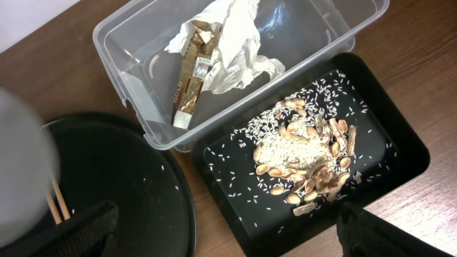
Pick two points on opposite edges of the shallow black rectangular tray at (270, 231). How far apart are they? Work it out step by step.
Real size ≈ 27.4 cm
Edge pixels: (218, 206), (393, 104)
Apparent size = √((393 - 218)² + (206 - 104)²) = 203 px
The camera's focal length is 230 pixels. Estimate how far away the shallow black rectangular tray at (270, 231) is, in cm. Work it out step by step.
Depth = focal length · real size / apparent size = 230 · 27.4 / 203 = 31.0 cm
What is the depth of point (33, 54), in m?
0.421
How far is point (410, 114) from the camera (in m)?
0.334
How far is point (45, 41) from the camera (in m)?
0.421
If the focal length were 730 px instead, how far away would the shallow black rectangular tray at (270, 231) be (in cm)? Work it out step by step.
Depth = focal length · real size / apparent size = 730 · 27.4 / 203 = 98.5 cm
